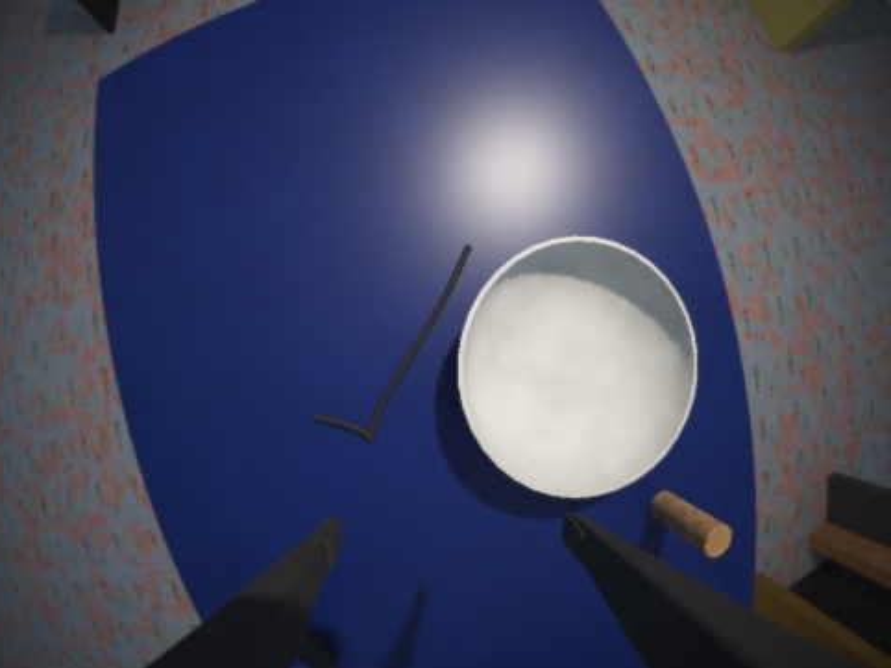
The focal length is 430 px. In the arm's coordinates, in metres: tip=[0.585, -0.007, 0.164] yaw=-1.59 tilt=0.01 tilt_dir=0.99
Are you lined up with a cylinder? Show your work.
Cylinder: pixel (692, 524)
Going straight down, the gripper lands at: (439, 432)
Offset right in the image ~ 0.183 m
Offset up in the image ~ -0.066 m
Image right, in the arm's axes = (cos(yaw), sin(yaw)) = (cos(-1.59), sin(-1.59)) = (-0.019, -1.000)
Image up, in the arm's axes = (-sin(yaw), cos(yaw)) = (1.000, -0.019)
Move = offset right * image right + offset up * image up = 0.183 * (-0.019, -1.000) + (-0.066) * (1.000, -0.019) = (-0.069, -0.182) m
Target = tip + move = (0.585, -0.007) + (-0.069, -0.182) = (0.516, -0.189) m
Length of the move = sqrt((-0.069)**2 + (-0.182)**2) = 0.195 m
Lined up (within 0.02 m)? 0.195 >= 0.02, so no
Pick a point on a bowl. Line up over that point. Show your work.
Bowl: pixel (577, 367)
Going straight down, the gripper lands at: (439, 432)
Offset right in the image ~ 0.107 m
Offset up in the image ~ 0.048 m
Image right, in the arm's axes = (cos(yaw), sin(yaw)) = (cos(-1.59), sin(-1.59)) = (-0.019, -1.000)
Image up, in the arm's axes = (-sin(yaw), cos(yaw)) = (1.000, -0.019)
Move = offset right * image right + offset up * image up = 0.107 * (-0.019, -1.000) + 0.048 * (1.000, -0.019) = (0.046, -0.108) m
Target = tip + move = (0.585, -0.007) + (0.046, -0.108) = (0.631, -0.115) m
Length of the move = sqrt(0.046**2 + (-0.108)**2) = 0.117 m
Lined up to begin with (within 0.02 m)? 0.117 >= 0.02, so no
